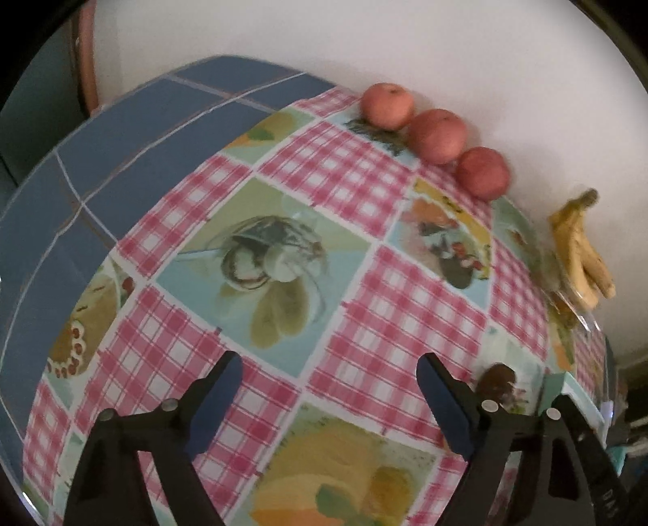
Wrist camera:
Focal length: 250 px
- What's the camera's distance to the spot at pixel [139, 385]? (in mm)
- The camera is 109 mm from the spot at pixel [139, 385].
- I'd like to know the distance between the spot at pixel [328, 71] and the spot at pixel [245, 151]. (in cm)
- Best guess: 25.8 cm.
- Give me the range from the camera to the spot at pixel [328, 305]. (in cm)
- About 16.2 cm from the camera.
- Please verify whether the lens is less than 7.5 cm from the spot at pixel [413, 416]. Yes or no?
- No
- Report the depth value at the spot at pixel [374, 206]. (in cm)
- I'd say 20.3 cm.
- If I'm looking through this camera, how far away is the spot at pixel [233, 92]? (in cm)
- 23.9 cm or so.
